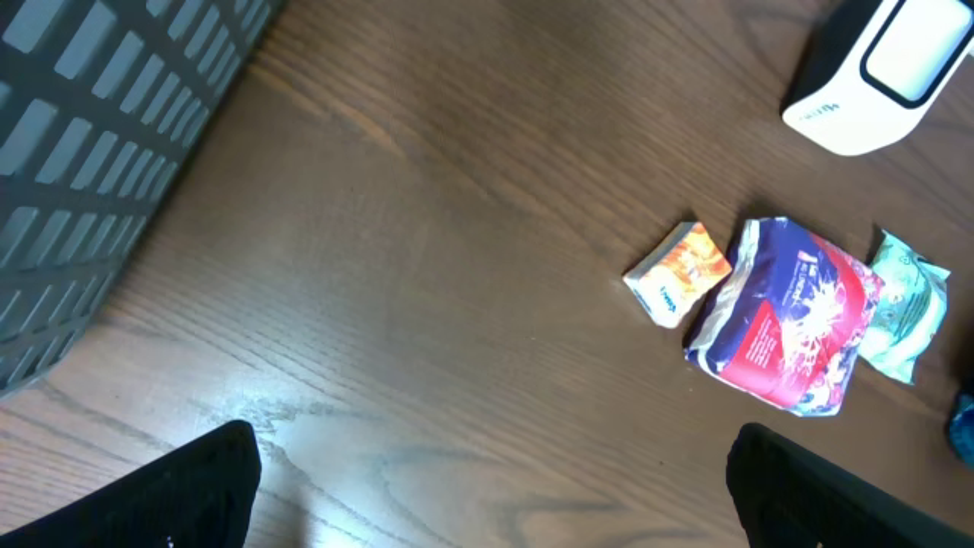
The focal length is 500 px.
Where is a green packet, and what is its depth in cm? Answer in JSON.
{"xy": [910, 309], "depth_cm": 42.7}
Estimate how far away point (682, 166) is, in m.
0.42
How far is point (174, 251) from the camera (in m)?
0.33
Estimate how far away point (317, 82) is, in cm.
35.0
